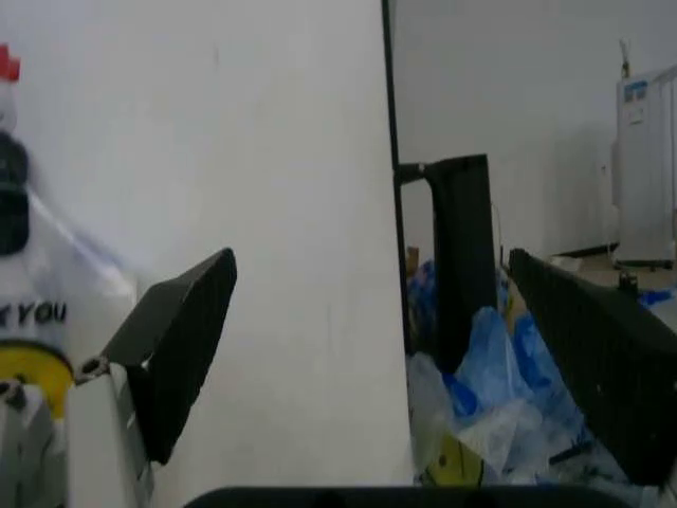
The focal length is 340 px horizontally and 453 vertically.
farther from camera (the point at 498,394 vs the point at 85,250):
The point at 498,394
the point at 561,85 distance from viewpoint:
274.5 cm
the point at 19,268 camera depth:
40.5 cm
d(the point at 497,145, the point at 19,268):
290.0 cm
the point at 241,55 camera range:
47.4 cm
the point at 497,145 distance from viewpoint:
268.6 cm
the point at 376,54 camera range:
52.0 cm
